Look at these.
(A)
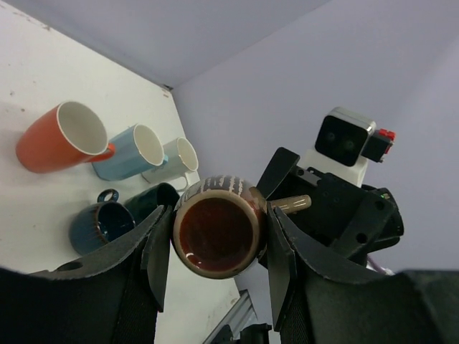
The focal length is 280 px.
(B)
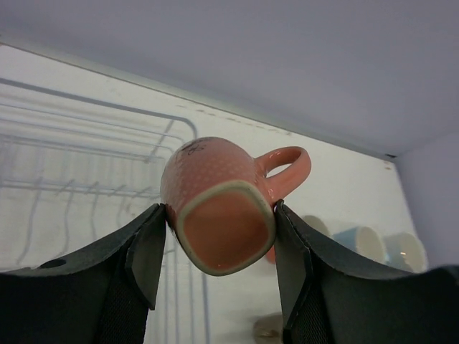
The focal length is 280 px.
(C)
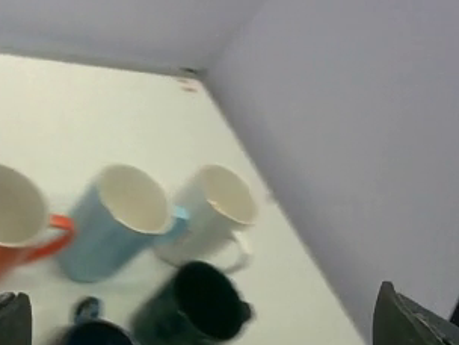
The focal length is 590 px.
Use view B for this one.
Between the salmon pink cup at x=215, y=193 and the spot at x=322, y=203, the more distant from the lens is the spot at x=322, y=203.
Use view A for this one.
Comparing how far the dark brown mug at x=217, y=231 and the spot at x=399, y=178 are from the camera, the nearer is the dark brown mug at x=217, y=231.
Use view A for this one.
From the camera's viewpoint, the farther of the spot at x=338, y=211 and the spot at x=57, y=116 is the spot at x=57, y=116.
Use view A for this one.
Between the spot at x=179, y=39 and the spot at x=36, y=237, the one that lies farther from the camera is the spot at x=179, y=39.
